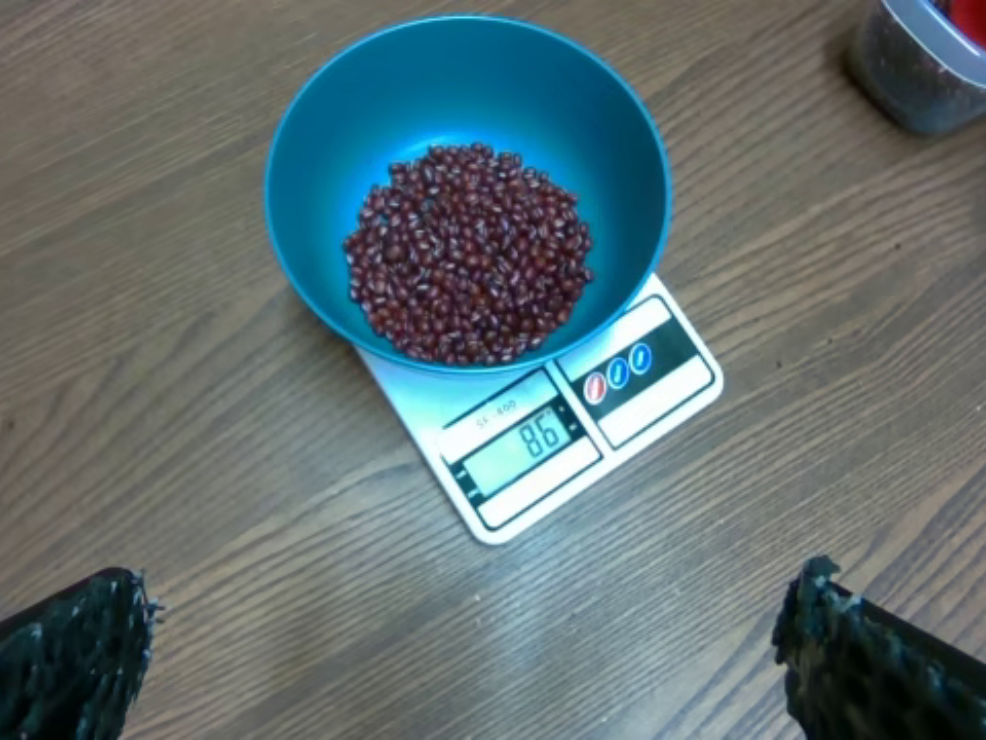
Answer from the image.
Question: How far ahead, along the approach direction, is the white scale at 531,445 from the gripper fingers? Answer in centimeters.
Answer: about 21.0 cm

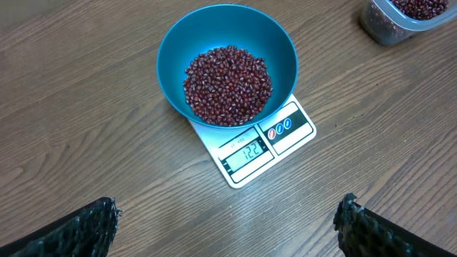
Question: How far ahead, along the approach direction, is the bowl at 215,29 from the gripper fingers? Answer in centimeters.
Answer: about 28.4 cm

